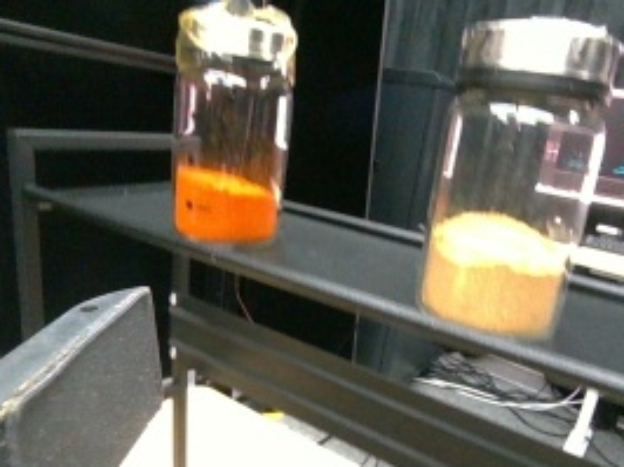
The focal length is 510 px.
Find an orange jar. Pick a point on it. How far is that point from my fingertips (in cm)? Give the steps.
Where the fingertips would meet: at (398, 299), depth ≈ 11.2 cm
Orange jar: at (228, 130), depth ≈ 24.2 cm
Forward = object depth - fingertip depth = 24.2 - 11.2 = 13.0 cm
Right of the fingertips ≈ -7.0 cm
Down from the fingertips ≈ -7.3 cm
Straight-line distance = sqrt(forward^2 + right^2 + down^2) = sqrt(13.0^2 + (-7.0)^2 + (-7.3)^2) = 16.5 cm
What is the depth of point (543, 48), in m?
0.162
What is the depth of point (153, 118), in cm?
127.5
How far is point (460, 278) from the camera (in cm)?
18.6
